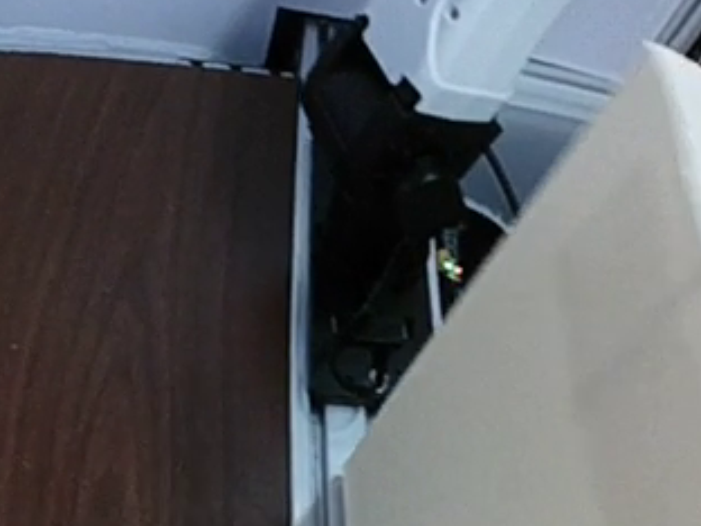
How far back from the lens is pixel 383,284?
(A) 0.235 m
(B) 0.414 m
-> (B)
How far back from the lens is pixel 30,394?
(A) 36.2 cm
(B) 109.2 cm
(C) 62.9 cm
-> (A)
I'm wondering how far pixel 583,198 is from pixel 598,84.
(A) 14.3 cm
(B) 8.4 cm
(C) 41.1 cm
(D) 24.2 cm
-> (C)
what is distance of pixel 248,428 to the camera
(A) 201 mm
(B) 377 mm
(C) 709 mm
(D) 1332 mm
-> (B)
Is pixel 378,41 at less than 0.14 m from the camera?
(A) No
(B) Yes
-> (A)
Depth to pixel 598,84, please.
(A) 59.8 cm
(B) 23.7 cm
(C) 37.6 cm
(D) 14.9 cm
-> (A)
